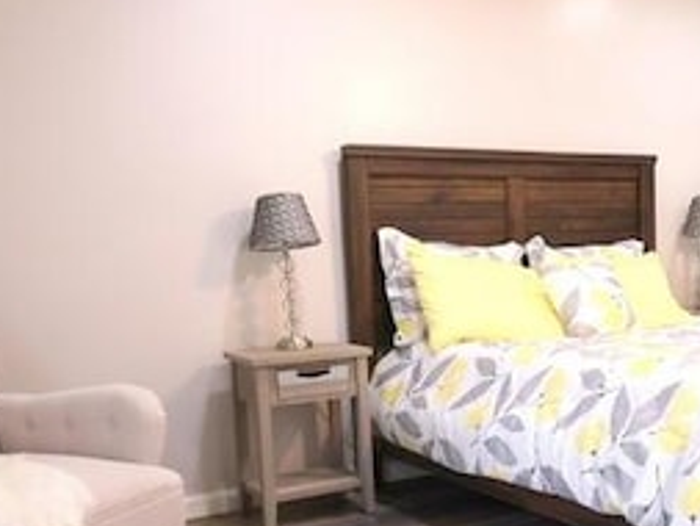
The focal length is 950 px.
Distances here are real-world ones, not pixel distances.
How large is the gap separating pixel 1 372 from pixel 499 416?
1787 mm

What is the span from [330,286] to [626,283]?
1275 millimetres

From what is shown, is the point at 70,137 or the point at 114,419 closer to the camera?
the point at 114,419

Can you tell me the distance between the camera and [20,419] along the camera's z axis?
3154 millimetres

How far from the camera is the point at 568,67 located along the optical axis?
15.2ft

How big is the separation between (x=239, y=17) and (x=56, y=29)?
2.16 ft

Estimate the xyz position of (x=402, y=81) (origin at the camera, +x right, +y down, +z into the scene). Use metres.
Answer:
(0.25, -0.78, 4.28)

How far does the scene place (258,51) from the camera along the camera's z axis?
13.3 feet

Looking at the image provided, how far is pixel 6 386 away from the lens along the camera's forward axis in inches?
145

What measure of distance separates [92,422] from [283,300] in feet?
3.87

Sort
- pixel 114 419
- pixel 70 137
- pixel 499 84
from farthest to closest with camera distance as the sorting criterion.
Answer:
pixel 499 84 → pixel 70 137 → pixel 114 419

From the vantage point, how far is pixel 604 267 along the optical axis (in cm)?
401

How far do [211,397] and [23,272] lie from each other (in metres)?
0.81

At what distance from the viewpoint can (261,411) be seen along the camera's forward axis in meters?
3.60

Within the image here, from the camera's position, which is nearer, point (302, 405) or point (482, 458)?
point (482, 458)

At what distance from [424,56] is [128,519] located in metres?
2.47

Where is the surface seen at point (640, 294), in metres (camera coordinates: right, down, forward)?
(1.26, 0.13, 4.01)

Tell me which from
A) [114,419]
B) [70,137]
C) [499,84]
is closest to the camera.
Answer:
[114,419]

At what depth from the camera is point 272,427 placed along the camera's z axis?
3.78 m

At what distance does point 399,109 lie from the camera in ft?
14.0

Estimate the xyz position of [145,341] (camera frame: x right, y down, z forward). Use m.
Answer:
(-0.75, 0.31, 3.87)

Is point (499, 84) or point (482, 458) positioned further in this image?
point (499, 84)

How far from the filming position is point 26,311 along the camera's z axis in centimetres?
372
